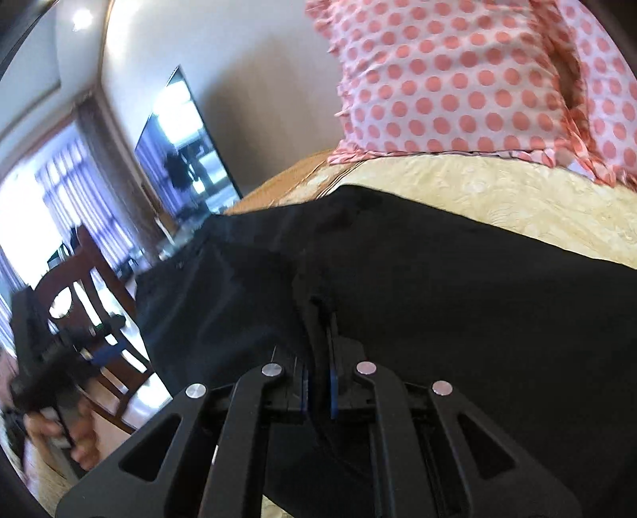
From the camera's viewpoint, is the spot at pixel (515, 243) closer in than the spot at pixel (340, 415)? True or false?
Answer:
False
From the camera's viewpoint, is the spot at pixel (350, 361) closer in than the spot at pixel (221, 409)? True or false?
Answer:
False
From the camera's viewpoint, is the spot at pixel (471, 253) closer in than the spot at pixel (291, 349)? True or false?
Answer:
False
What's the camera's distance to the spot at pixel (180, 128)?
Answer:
About 804 mm
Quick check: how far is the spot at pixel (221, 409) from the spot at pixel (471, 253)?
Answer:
About 184 mm
